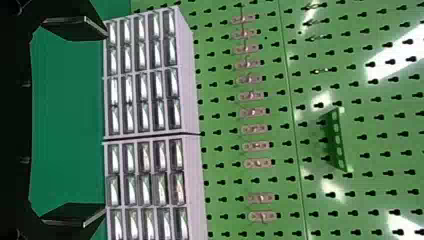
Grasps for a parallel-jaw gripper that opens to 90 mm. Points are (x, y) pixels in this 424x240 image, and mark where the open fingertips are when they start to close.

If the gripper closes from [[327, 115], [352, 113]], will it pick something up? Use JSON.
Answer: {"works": false, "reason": "off_balance"}

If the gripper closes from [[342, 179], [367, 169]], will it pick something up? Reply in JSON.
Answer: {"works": false, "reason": "misses"}

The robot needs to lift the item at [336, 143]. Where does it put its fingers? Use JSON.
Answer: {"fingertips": [[324, 130], [353, 128]]}

